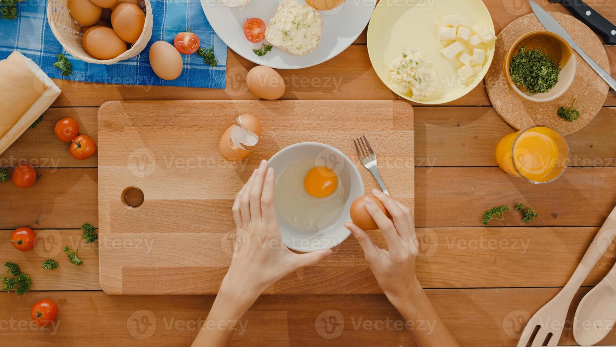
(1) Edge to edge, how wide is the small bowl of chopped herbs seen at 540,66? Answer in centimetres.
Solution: 10.3cm
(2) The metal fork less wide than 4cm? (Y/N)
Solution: Y
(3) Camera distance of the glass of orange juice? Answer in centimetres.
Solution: 62.0cm
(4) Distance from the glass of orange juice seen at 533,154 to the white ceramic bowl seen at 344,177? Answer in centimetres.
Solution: 28.3cm
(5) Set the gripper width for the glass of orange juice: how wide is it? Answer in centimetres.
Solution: 8.2cm
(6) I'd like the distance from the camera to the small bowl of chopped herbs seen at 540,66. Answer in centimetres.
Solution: 61.6cm
